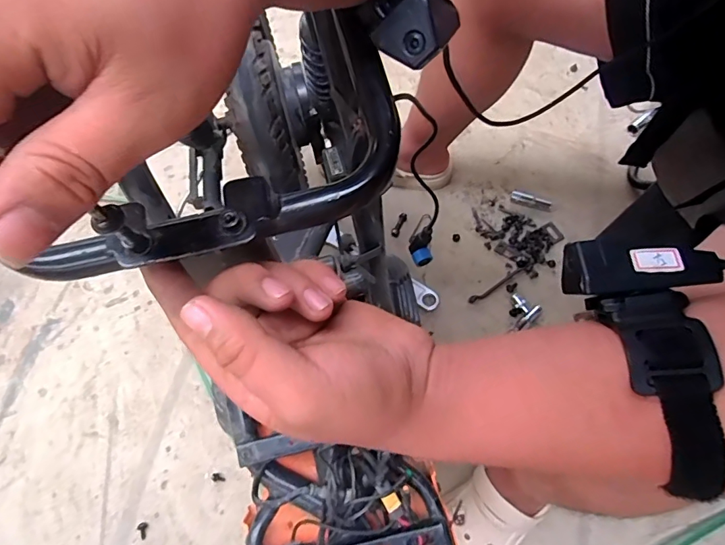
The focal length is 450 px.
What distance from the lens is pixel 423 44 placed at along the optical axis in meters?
0.225

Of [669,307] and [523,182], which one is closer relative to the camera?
[669,307]

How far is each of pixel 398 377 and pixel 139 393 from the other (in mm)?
755

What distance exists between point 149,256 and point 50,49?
9.2 centimetres

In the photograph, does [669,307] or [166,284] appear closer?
[166,284]

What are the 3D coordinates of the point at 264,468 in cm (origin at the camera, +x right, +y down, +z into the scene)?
(-10.9, 21.8, 50.4)

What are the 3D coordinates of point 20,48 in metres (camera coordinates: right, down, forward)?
(-0.090, -0.059, 0.119)

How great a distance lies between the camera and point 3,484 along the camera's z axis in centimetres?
76.2

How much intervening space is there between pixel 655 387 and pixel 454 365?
0.089 m

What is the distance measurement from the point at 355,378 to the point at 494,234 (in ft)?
2.432

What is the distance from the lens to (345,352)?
0.202 metres

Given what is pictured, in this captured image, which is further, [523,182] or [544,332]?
[523,182]

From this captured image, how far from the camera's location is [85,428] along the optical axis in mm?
792

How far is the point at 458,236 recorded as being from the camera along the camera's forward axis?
881 mm

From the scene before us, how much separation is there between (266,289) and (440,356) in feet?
0.303

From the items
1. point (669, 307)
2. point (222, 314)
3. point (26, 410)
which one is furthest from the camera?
point (26, 410)

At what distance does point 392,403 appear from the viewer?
0.648 ft

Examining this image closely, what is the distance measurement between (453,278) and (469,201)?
0.166 metres

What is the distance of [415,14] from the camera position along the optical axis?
22.0cm

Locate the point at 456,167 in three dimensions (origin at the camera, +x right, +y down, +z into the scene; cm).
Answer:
(19.4, -21.9, 93.7)

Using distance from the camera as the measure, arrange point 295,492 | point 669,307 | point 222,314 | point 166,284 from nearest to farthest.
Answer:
point 222,314, point 166,284, point 669,307, point 295,492

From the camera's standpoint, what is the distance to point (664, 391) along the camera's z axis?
0.201 metres

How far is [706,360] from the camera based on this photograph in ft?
0.660
